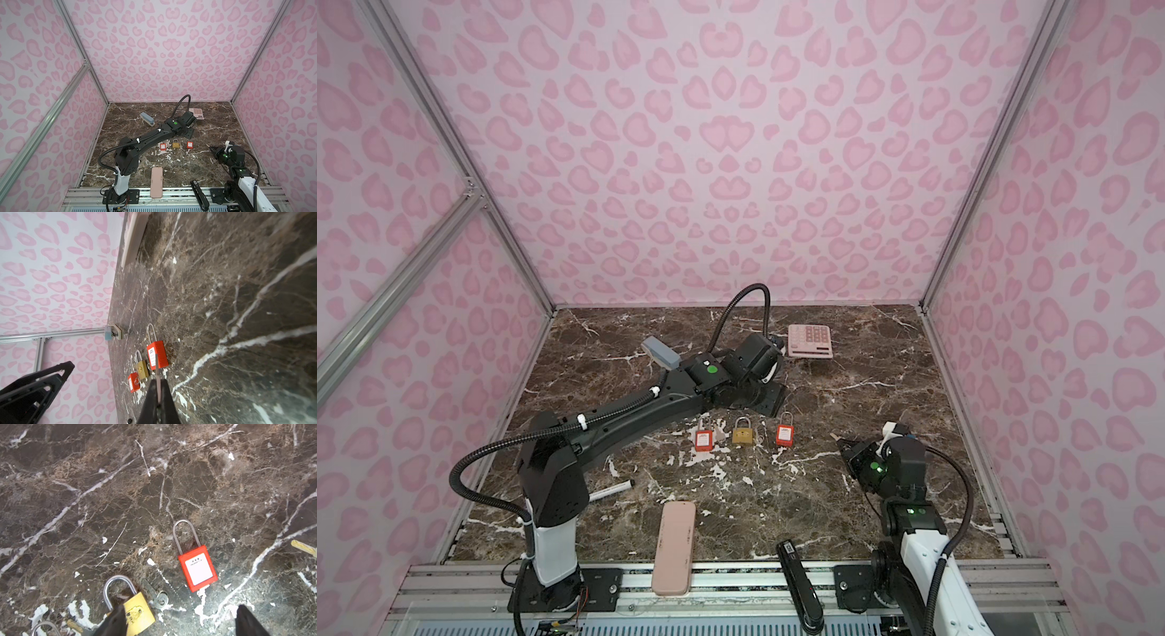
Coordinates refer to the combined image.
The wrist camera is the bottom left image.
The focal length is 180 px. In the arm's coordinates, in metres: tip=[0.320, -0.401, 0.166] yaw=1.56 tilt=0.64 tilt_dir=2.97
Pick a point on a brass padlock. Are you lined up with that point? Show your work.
Brass padlock: pixel (138, 614)
Where the gripper would land if lowered straight down: (164, 570)
Offset right in the image ≈ -0.033 m
Offset up in the image ≈ -0.045 m
Image right, in the arm's axes = (cos(yaw), sin(yaw)) = (cos(1.56), sin(1.56)) = (0.011, 1.000)
Image up, in the arm's axes = (-sin(yaw), cos(yaw)) = (-1.000, 0.011)
Move = offset right × image right + offset up × image up = -0.033 × (0.011, 1.000) + (-0.045) × (-1.000, 0.011) = (0.045, -0.033) m
New position = tip + move = (0.320, -0.401) + (0.045, -0.033) = (0.365, -0.434) m
Length of the move = √(0.045² + (-0.033)²) = 0.056 m
Lined up (within 0.02 m)? 0.056 ≥ 0.02, so no
